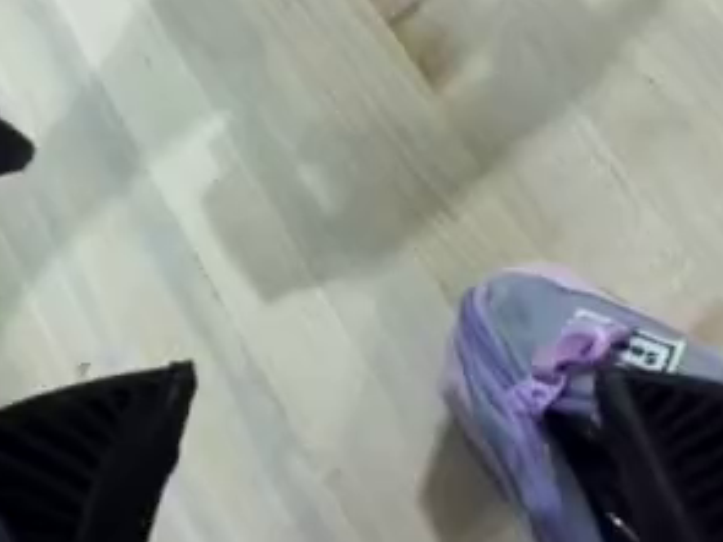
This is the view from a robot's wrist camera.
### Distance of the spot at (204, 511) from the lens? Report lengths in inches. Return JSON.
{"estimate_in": 16.6}

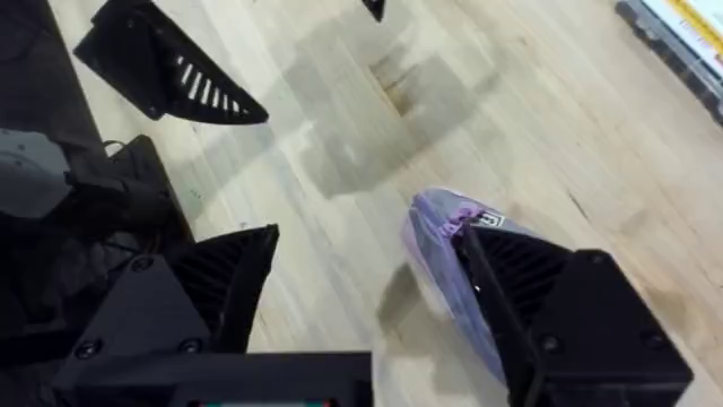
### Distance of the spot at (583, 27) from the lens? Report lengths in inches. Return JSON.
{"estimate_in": 16.1}

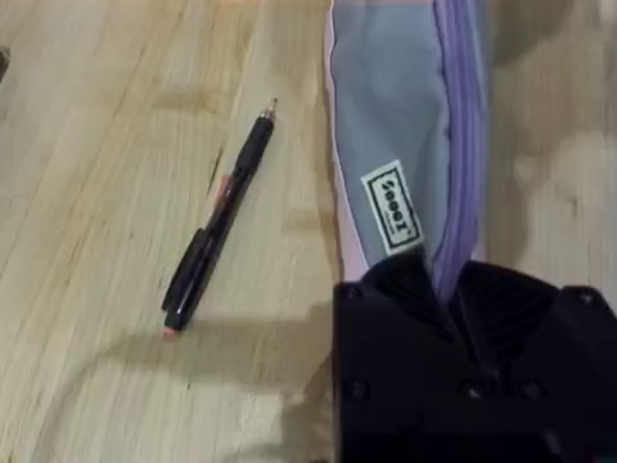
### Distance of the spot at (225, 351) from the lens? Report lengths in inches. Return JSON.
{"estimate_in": 9.3}

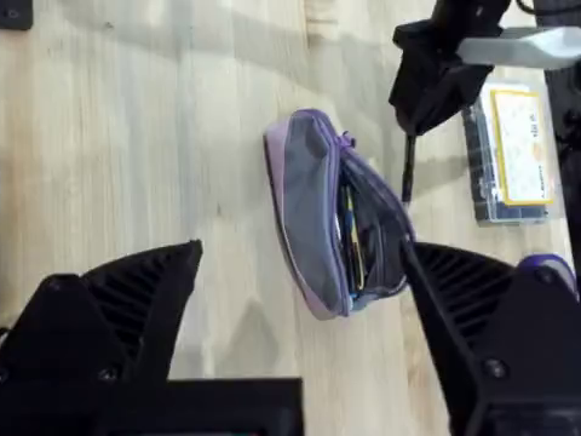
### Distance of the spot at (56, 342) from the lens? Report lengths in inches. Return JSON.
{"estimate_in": 4.6}

